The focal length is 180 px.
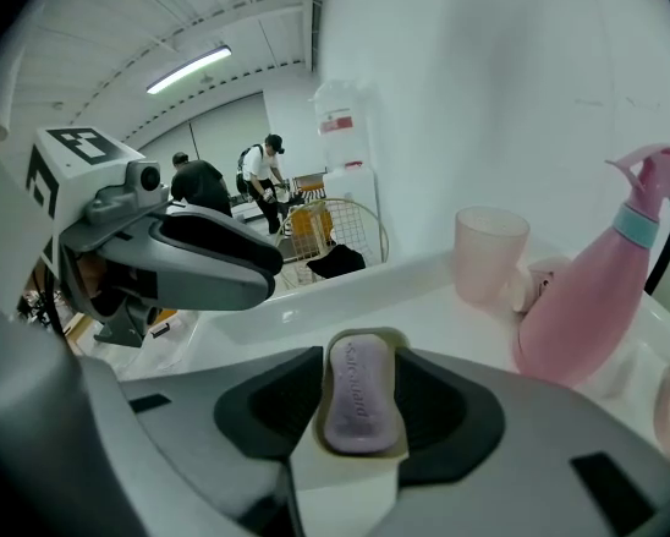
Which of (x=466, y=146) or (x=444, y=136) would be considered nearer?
(x=466, y=146)

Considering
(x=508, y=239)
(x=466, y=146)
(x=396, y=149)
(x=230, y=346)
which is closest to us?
(x=508, y=239)

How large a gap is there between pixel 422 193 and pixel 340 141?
0.625m

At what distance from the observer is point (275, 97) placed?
260.5 cm

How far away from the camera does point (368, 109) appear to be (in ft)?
2.509

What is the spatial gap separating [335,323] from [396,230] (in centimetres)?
77.7

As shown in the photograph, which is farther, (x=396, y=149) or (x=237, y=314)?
(x=396, y=149)

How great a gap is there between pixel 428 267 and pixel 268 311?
0.735 ft

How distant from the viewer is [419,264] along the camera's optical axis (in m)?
0.231

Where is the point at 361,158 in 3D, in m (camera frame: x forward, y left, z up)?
(0.946, -0.141, 0.632)

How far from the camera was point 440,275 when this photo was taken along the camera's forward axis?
8.77 inches

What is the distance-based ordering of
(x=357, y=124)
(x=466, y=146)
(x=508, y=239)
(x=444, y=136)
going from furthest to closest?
(x=357, y=124) > (x=444, y=136) > (x=466, y=146) > (x=508, y=239)

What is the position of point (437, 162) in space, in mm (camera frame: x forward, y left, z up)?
(415, -277, 294)

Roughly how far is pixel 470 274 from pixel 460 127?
36.2 cm

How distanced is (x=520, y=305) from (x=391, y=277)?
6.10 inches

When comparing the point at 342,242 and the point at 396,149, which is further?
the point at 342,242

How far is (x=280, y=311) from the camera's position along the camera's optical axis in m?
0.239

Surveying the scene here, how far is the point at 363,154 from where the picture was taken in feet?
3.073

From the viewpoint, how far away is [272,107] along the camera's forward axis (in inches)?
106.61

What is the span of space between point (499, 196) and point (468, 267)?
0.760 ft

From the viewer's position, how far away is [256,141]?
3112 millimetres

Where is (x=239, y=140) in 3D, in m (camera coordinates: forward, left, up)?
(3.070, 2.005, 2.536)

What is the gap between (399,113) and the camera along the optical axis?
50.9 cm
